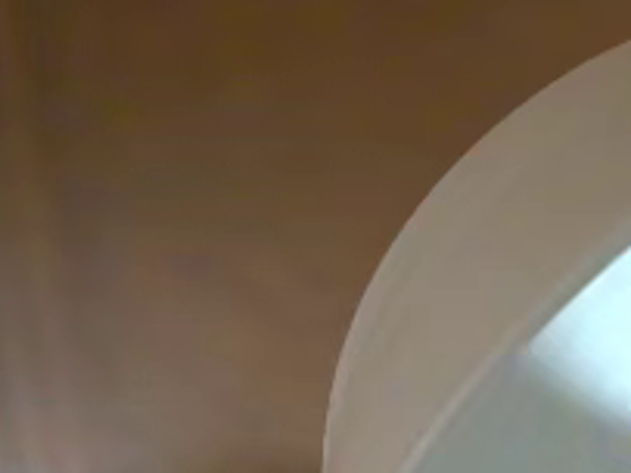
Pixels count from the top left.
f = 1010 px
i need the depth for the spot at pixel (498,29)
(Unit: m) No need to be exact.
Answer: 0.21
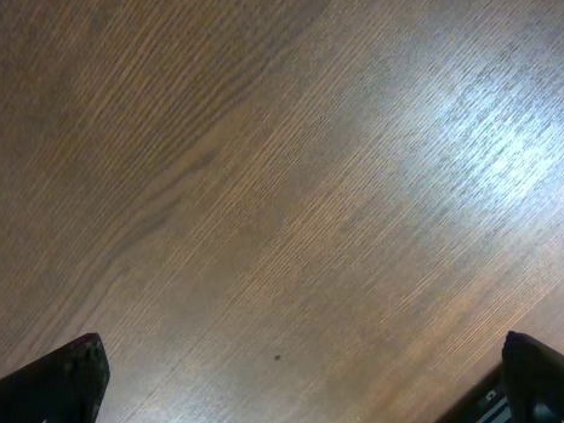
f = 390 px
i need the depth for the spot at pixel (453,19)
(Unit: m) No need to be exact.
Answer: 0.23
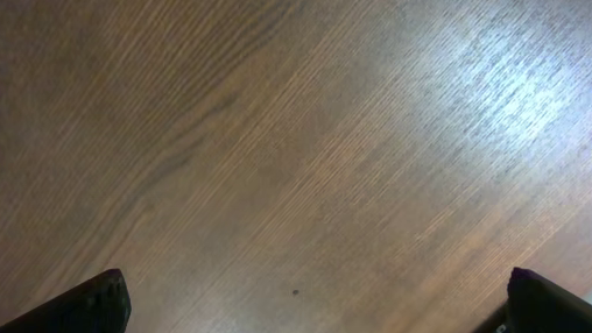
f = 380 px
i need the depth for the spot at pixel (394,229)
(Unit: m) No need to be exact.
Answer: 0.30
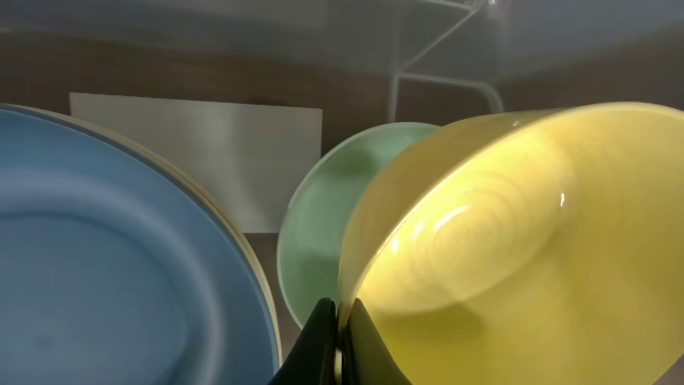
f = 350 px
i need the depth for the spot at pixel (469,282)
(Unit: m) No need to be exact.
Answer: 0.13
